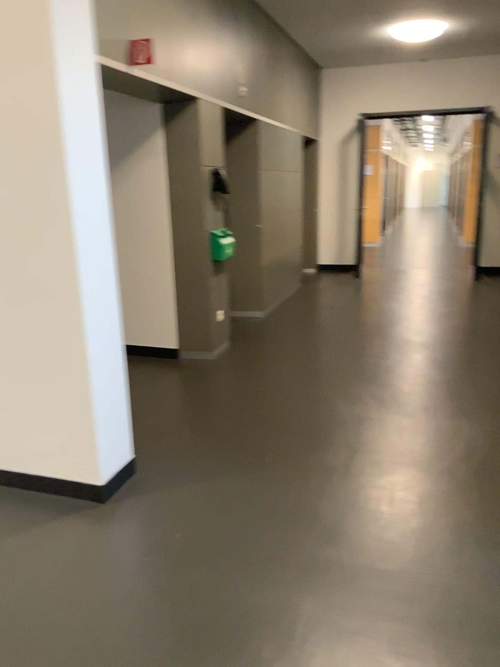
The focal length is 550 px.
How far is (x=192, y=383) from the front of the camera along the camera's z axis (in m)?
4.19

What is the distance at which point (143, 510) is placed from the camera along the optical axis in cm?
255

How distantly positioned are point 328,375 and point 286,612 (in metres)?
2.47

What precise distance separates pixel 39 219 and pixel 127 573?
149 centimetres

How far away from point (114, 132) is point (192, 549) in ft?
11.0

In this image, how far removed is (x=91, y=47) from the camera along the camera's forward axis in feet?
7.69

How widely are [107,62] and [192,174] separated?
1.43 metres

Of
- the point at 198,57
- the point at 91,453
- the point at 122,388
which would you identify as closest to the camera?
the point at 91,453

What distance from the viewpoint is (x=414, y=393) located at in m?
3.85

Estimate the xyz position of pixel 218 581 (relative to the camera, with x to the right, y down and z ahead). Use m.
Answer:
(-0.12, 0.94, 2.08)

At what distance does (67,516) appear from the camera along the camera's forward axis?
253cm

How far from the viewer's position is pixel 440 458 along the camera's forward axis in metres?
2.95

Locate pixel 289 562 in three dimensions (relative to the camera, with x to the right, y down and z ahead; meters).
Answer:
(0.15, 0.91, 2.17)

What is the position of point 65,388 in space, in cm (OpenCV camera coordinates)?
(-85, 26, 254)

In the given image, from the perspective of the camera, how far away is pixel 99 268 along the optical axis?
2523mm

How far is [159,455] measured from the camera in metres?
3.06

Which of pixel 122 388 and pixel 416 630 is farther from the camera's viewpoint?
pixel 122 388

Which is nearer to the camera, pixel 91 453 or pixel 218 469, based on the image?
pixel 91 453

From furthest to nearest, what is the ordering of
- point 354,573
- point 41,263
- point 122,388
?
point 122,388
point 41,263
point 354,573

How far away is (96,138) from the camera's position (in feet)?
7.93

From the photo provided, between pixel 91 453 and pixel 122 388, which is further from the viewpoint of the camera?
pixel 122 388

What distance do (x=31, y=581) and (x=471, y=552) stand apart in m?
1.73

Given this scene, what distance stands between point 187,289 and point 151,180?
0.93 m
